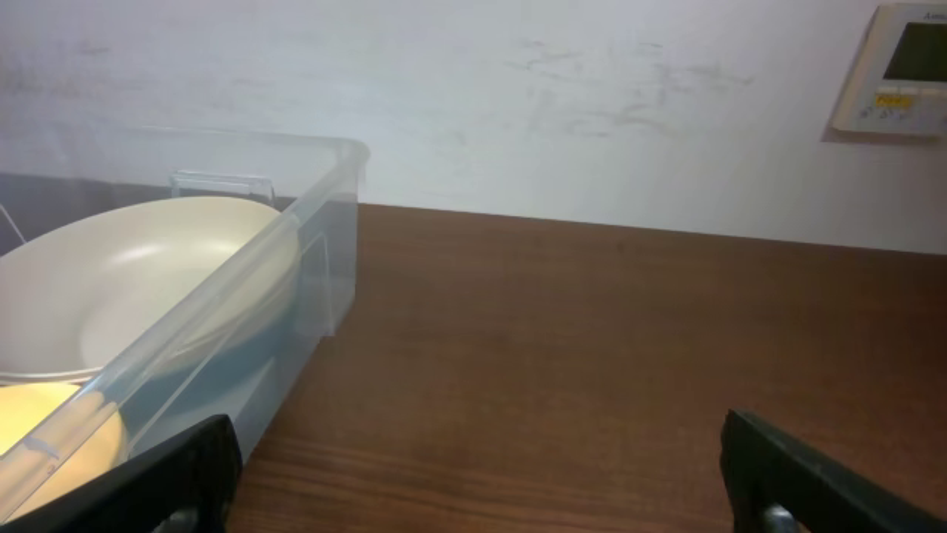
Guess how far the container at <238, 378> is from the lens. (in mm)
about 287mm
Identify whether the container at <238, 378> is left or right of the gripper in the image.
left
